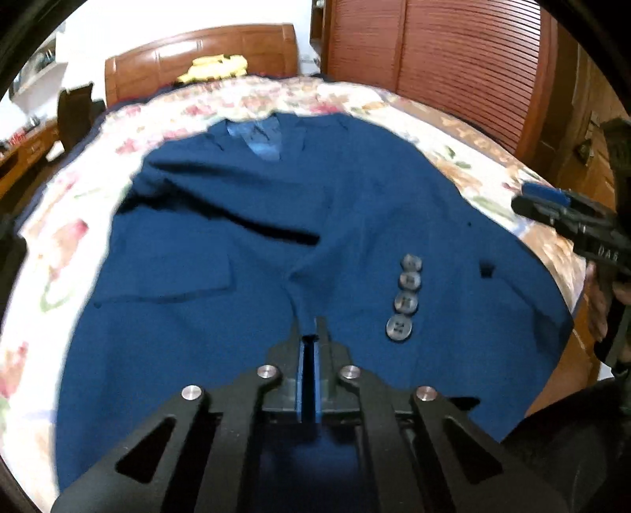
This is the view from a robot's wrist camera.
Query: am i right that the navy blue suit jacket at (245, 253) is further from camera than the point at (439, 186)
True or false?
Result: false
